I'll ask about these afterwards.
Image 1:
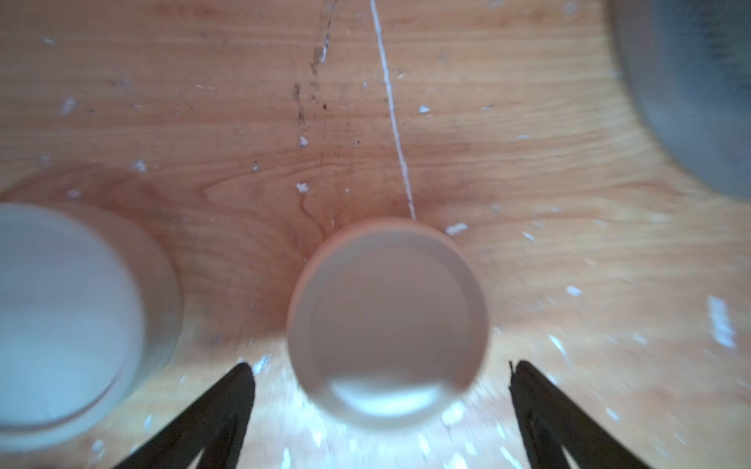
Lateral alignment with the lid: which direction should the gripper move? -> Left.
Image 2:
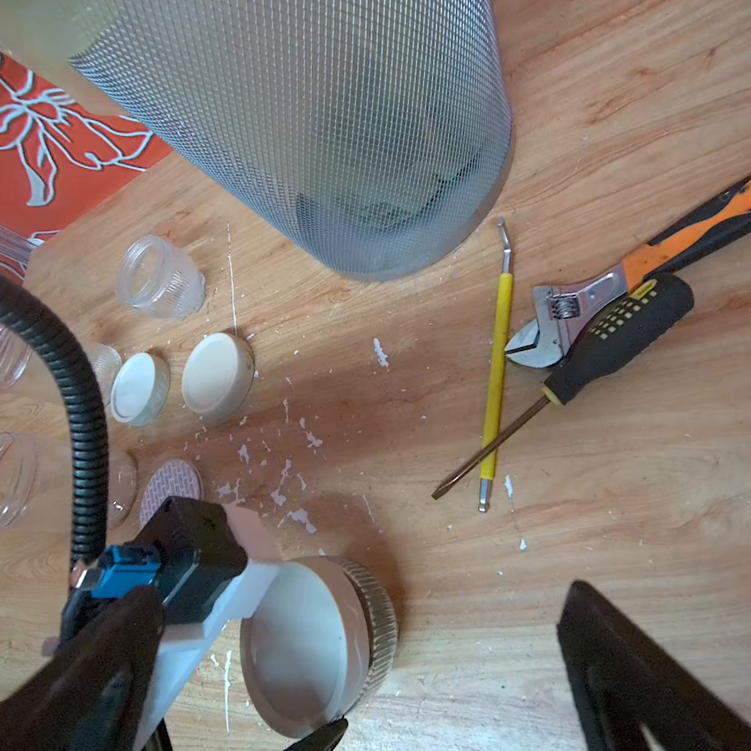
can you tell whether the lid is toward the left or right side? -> Left.
